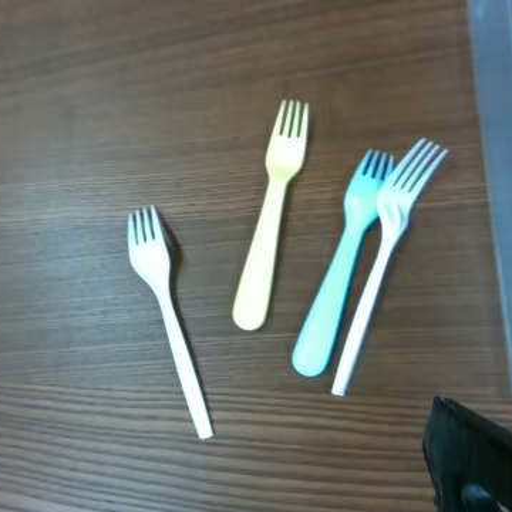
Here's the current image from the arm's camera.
Prompt: In a coordinate system for this image where y increases upward, would the thin white fork seen at <407, 179> get a lower y value than the blue fork seen at <315, 343>?
Response: no

Prompt: Does a band rising from the image's bottom edge touch the yellow plastic fork seen at <289, 130> before it touches the blue fork seen at <315, 343>?
Response: no

Prompt: Taking error as where the robot ended minus where it should be, in image x increasing rightward: if it should be at the yellow plastic fork seen at <289, 130> but ended at the thin white fork seen at <407, 179>, is the error positive or negative?
Response: positive

Prompt: If the image is given a quarter turn clockwise, would the thin white fork seen at <407, 179> end up above or below the yellow plastic fork seen at <289, 130>?
Response: below

